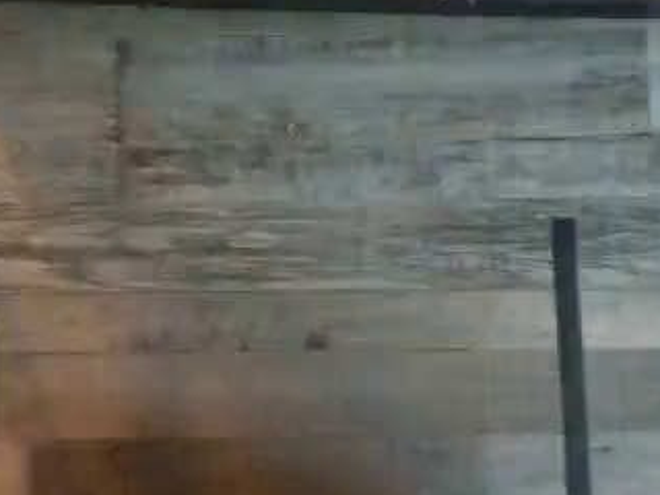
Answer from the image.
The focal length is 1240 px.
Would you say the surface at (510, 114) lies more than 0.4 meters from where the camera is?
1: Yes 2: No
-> 1
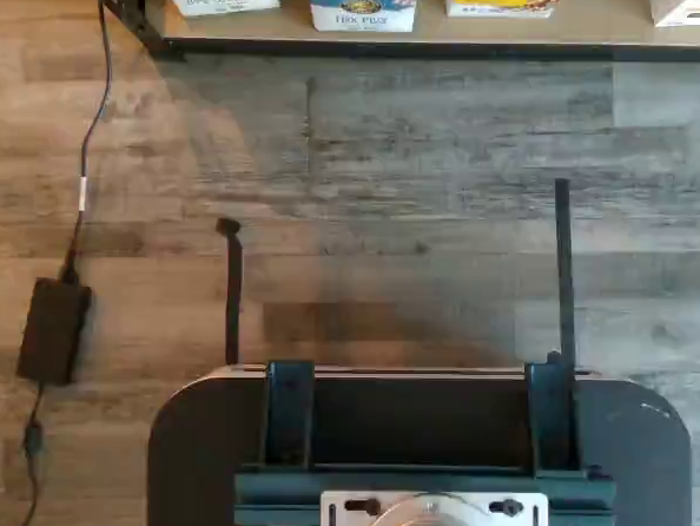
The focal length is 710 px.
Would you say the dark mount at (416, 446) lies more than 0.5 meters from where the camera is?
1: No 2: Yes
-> 2
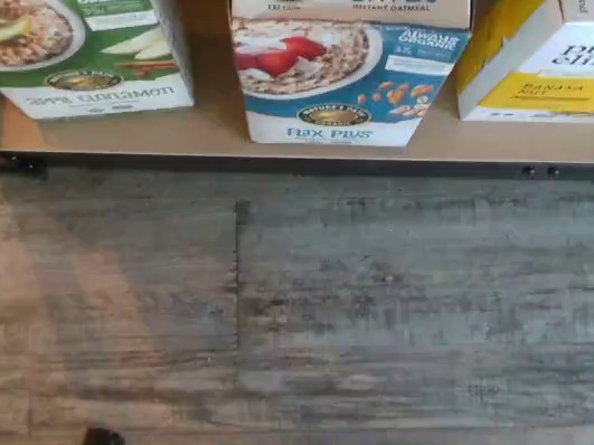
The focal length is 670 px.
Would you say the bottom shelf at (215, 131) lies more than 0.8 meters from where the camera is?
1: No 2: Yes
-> 1
